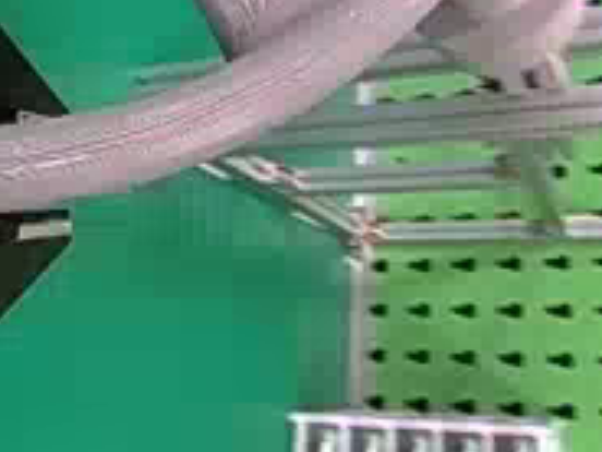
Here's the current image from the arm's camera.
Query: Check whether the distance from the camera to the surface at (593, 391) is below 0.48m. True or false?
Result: False
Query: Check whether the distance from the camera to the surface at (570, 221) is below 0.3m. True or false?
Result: False
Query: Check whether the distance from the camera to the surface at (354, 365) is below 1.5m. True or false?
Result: True
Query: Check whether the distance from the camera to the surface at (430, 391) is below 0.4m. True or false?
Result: False
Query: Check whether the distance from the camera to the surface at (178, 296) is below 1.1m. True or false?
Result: True
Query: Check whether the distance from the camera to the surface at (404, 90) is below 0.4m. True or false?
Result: False
